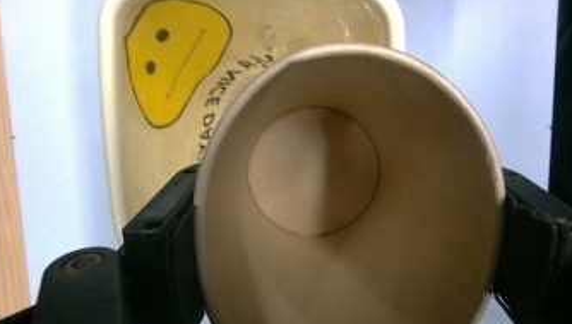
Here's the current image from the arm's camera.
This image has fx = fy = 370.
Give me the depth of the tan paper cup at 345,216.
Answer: 145 mm.
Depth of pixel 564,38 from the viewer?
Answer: 331 mm.
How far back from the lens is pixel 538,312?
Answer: 65 mm.
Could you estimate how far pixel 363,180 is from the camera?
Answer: 141 mm.
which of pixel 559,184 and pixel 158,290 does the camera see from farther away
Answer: Pixel 559,184.
